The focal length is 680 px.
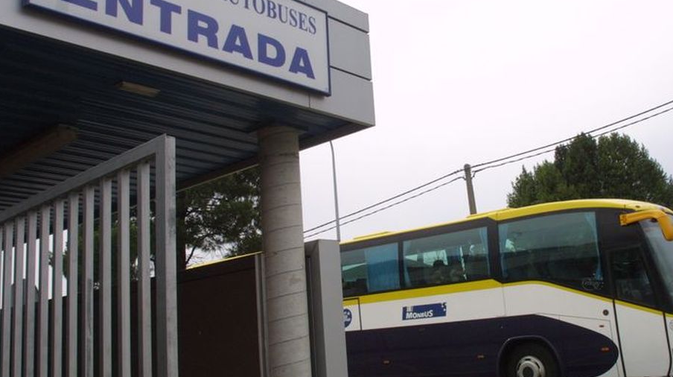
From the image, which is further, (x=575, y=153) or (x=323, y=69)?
(x=575, y=153)

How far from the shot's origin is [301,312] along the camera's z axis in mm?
4673

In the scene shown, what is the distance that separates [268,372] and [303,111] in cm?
178

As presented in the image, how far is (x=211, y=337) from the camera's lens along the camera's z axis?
468cm

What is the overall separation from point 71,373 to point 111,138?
2.67m

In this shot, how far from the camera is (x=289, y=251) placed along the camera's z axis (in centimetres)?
484

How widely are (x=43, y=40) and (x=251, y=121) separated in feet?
5.54

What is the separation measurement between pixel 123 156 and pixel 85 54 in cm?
98

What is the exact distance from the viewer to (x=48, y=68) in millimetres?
4161

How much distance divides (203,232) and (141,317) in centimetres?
1585

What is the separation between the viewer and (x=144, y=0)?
4011 mm

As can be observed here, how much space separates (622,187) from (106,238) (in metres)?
39.2

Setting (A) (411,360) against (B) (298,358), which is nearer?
(B) (298,358)

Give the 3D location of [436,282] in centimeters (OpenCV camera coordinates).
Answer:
(174, 162, 1174)

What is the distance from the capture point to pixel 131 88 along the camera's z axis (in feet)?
14.3

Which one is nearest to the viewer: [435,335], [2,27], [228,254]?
[2,27]

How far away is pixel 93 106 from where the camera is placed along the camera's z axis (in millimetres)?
4804

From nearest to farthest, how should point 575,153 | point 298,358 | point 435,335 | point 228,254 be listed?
point 298,358 < point 435,335 < point 228,254 < point 575,153

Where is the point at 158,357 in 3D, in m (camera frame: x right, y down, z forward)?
(-0.74, 0.70, 2.91)

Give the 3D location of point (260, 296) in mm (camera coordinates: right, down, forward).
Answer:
(-481, 691, 4438)

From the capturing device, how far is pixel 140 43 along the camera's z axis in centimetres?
399

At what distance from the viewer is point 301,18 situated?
4.83 meters

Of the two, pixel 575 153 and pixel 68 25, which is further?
pixel 575 153
